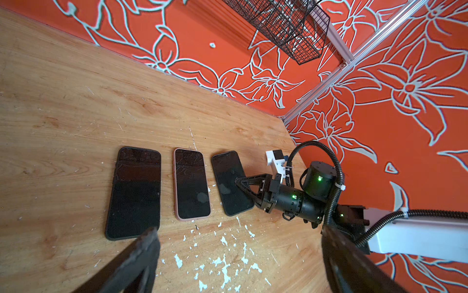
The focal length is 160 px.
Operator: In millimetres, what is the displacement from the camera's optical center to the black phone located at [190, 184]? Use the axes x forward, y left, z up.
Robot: [353, 101, -88]
